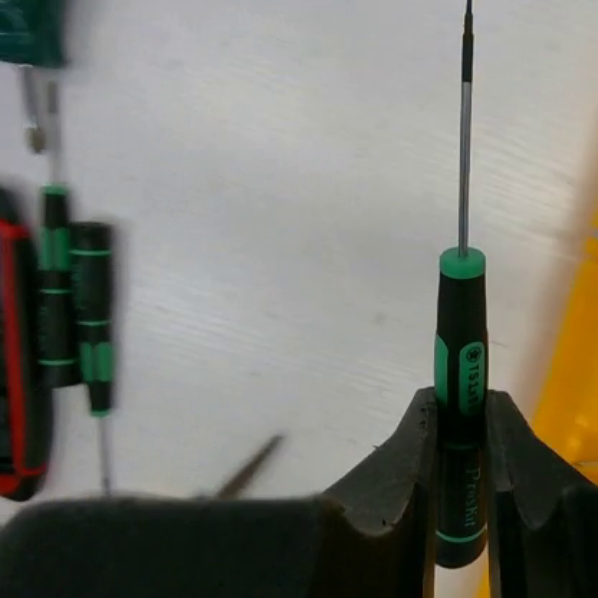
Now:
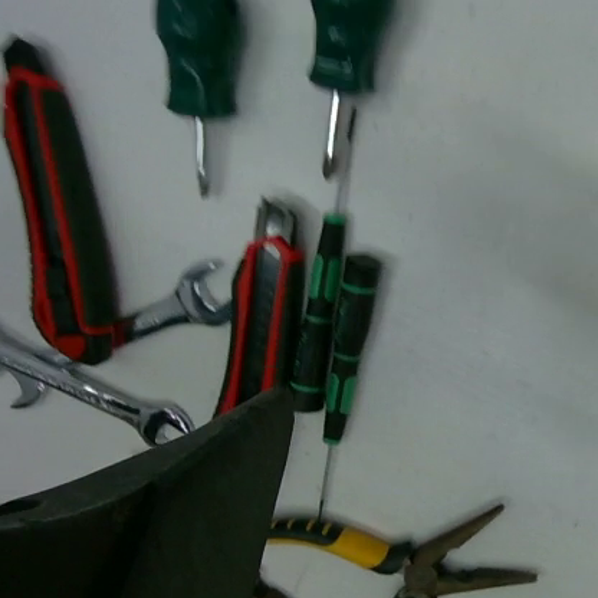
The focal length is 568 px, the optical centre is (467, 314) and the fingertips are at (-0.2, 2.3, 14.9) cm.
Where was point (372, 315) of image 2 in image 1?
[113, 279]
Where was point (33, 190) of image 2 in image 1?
out of view
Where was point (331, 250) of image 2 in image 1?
[56, 221]
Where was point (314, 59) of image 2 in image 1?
out of view
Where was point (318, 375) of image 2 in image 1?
[69, 347]
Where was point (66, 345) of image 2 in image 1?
out of view
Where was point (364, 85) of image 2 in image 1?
[50, 55]
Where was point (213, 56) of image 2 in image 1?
out of view
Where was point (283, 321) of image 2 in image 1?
[18, 297]
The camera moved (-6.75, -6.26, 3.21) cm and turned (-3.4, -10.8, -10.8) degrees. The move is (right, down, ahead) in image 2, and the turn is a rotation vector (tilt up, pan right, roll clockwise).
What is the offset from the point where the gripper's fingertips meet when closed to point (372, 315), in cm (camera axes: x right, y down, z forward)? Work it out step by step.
Same point in image 1: (113, 279)
Lens distortion: small
With the camera's turn undone = (113, 279) rotated by (3.4, 10.8, 10.8) degrees = (259, 199)
Disparity in y = 199 - 315 = -116 px
Pixels from centre = 199 - 314 = -115 px
Depth = (focal length * move down - pixels from centre * move ahead) / disparity = (568 * (-6.26) - (-115) * 3.21) / (-116) = (-3555.68 - (-369.15)) / (-116) = -3186.53 / (-116) = 27.5 cm
Right of the camera = (x - centre x) * depth / focal length = (372 - 467) * 27.5 / 568 = -4.6 cm
Down from the camera = (y - centre y) * depth / focal length = (315 - 314) * 27.5 / 568 = 0.0 cm
From the fingertips = (right, down, depth) - fingertips = (-4.6, 0.0, 27.5) - (-0.2, 2.3, 14.9) = (-4.4, -2.3, 12.6) cm
Would closing now pinch that exact spot? no
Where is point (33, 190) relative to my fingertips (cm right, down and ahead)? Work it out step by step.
Same point in image 1: out of view, so can't triangulate
Estimated depth: about 27.6 cm
Right of the camera: about -21.4 cm
Down from the camera: about -6.1 cm
From the fingertips = (right, down, depth) - fingertips = (-21.4, -6.1, 27.6) - (-0.2, 2.3, 14.9) = (-21.2, -8.4, 12.7) cm
Would closing now pinch that exact spot? no
